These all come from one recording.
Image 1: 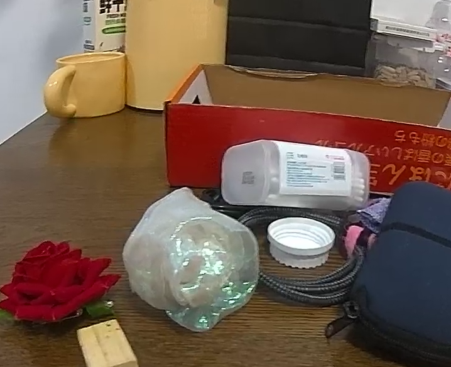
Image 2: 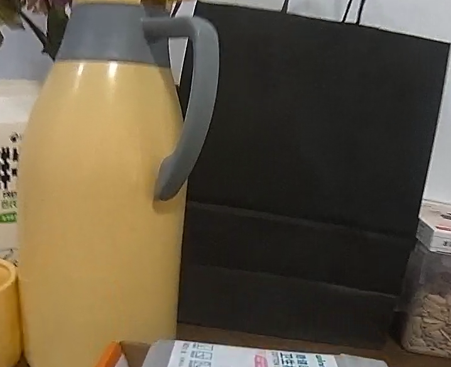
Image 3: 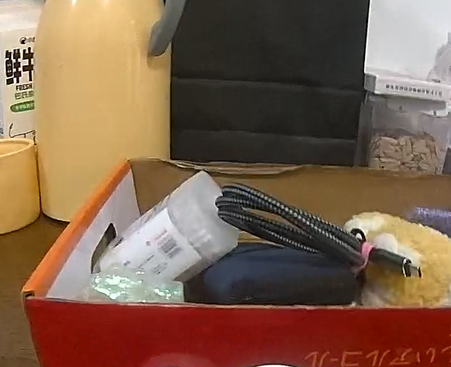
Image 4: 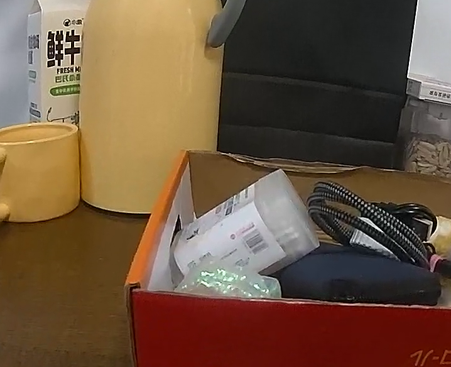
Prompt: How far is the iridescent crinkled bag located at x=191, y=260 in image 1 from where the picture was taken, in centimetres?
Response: 20.5

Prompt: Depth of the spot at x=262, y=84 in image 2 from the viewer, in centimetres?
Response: 44.3

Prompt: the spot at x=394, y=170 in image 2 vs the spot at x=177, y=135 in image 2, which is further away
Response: spot at x=394, y=170 in image 2

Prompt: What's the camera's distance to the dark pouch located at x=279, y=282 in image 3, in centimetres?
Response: 22.5

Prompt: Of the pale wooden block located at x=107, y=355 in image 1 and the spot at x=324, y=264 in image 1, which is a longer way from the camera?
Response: spot at x=324, y=264 in image 1

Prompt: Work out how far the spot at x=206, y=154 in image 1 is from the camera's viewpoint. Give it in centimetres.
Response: 37.1

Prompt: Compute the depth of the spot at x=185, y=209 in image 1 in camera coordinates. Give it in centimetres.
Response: 22.2

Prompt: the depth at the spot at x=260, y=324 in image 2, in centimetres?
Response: 46.8

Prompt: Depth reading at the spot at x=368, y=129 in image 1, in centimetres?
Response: 35.2

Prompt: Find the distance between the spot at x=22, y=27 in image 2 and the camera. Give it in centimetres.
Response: 41.1

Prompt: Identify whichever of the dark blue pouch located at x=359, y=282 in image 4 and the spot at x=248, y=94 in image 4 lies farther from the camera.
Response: spot at x=248, y=94 in image 4

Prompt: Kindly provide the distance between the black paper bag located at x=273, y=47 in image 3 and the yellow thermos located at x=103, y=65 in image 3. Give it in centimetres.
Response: 21.9

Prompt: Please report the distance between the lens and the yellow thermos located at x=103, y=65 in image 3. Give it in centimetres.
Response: 40.1

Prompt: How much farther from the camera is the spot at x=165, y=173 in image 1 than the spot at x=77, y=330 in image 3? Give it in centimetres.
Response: 24.1

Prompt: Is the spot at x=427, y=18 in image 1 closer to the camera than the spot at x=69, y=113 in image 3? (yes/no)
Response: No

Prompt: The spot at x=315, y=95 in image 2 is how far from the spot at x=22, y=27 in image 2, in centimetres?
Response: 29.1

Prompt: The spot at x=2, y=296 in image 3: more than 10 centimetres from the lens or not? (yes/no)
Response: Yes

